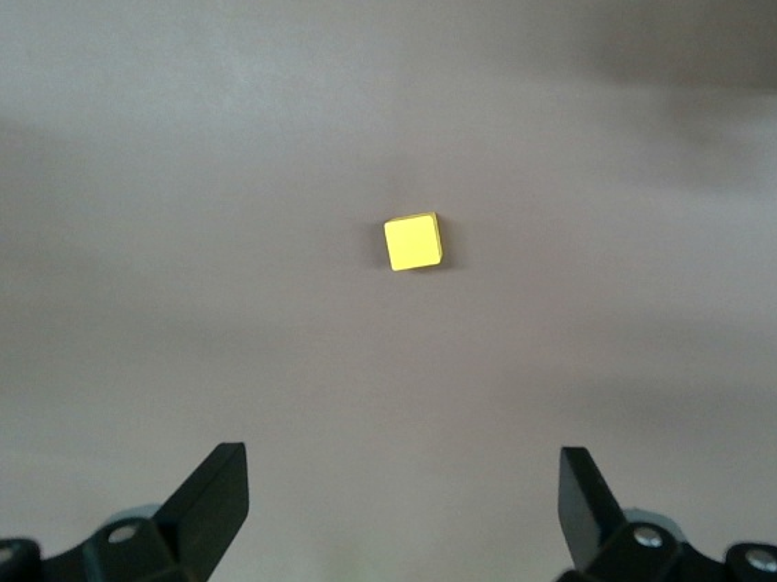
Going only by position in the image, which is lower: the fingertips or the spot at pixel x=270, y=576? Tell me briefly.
In the image, the spot at pixel x=270, y=576 appears lower than the fingertips.
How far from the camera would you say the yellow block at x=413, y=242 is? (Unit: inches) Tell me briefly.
Depth: 20.9 inches.
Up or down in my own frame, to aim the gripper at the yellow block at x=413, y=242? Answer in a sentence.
Move the gripper up.
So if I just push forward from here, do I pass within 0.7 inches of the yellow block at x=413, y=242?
No
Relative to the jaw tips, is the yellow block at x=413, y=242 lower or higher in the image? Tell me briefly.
In the image, the yellow block at x=413, y=242 appears higher than the jaw tips.
